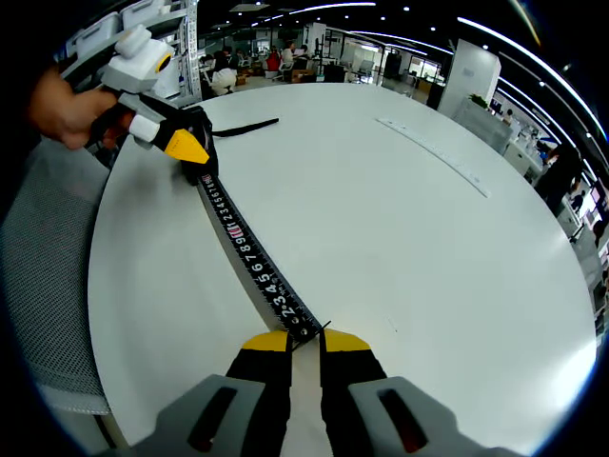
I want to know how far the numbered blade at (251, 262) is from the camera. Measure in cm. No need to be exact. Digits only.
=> 15
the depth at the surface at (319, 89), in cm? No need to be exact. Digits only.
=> 55
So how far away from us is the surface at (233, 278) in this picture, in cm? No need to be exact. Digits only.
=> 15
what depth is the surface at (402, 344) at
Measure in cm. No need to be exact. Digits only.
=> 12
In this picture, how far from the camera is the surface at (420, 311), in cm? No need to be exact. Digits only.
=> 14
